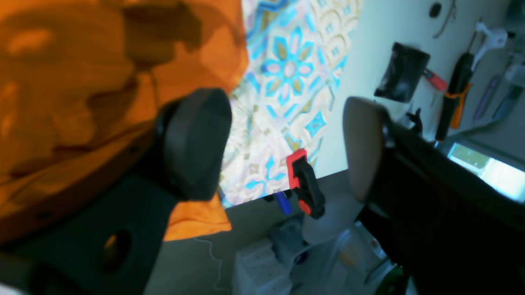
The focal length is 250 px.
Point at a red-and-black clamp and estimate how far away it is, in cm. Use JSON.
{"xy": [303, 184], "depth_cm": 32.0}
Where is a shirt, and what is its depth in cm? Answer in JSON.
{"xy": [74, 54], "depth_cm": 14.3}
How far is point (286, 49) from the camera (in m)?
0.24
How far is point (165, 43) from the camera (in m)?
0.17
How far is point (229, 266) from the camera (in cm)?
166.8
